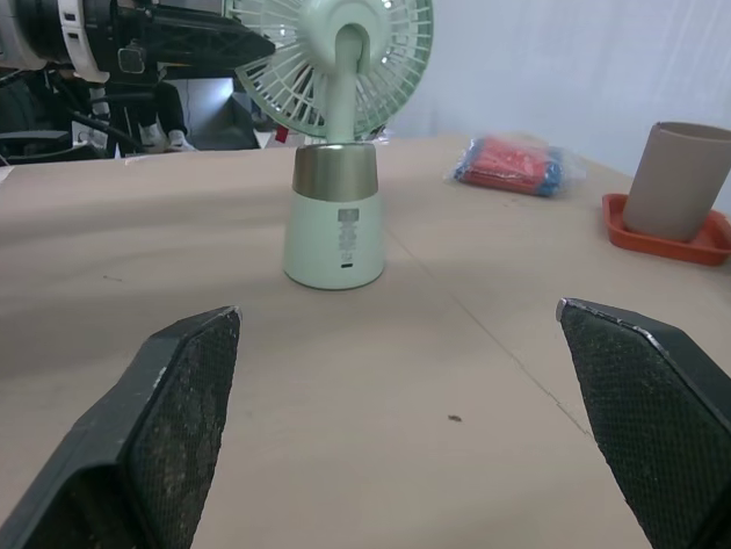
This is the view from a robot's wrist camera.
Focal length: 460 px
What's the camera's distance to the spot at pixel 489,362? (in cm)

Maybe 27.7 centimetres.

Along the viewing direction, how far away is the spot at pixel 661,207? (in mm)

Around 414 millimetres.

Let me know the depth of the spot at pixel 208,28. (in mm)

Looks like 263 millimetres.

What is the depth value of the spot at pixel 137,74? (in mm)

Around 267 millimetres.

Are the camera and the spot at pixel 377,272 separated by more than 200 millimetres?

yes

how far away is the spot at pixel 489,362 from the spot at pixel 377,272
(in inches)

Straight line: 4.4 inches.

